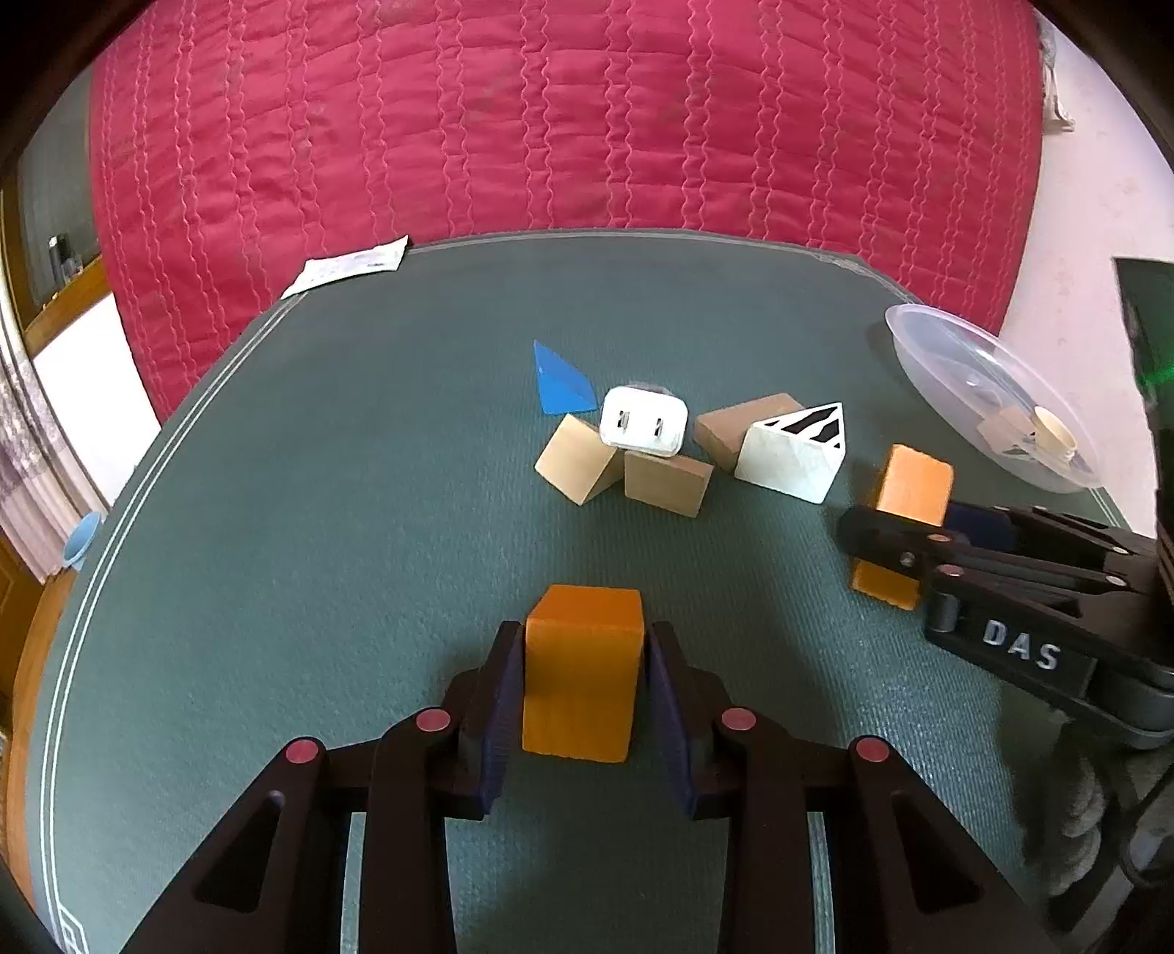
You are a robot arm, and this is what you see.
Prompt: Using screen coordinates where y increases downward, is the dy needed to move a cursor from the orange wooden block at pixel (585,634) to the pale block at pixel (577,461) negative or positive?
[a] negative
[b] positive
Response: a

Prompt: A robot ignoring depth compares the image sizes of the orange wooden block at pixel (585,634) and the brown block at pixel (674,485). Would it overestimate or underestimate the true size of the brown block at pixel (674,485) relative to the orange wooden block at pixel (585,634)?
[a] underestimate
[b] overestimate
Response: a

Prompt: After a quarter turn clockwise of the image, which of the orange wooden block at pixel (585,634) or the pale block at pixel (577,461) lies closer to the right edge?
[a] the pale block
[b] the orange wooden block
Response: a

